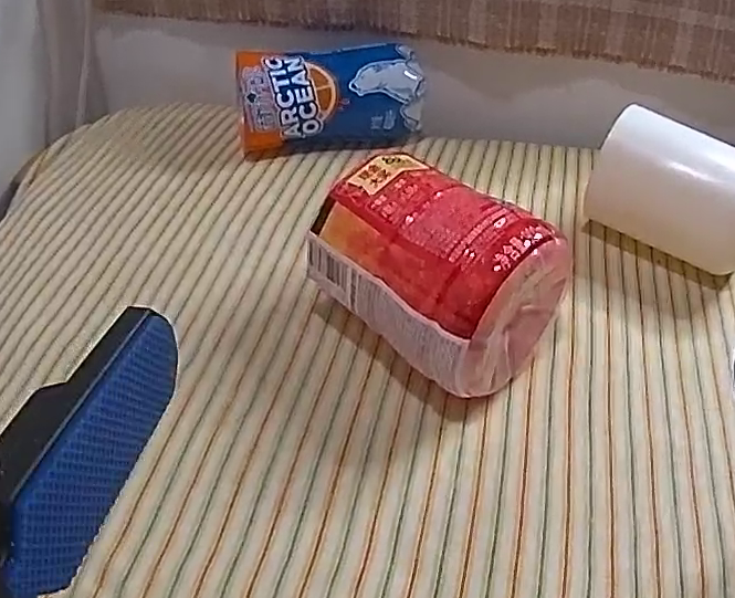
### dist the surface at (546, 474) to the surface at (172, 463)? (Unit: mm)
Roughly 153 millimeters.

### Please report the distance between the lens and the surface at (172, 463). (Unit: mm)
Around 275 millimeters.

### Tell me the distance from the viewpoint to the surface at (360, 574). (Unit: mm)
244 millimeters, roughly.

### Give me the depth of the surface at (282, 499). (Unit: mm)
That's 266 millimeters.

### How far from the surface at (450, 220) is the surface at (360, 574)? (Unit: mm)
Roughly 144 millimeters.

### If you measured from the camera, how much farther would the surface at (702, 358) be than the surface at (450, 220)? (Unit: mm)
About 44 millimeters.

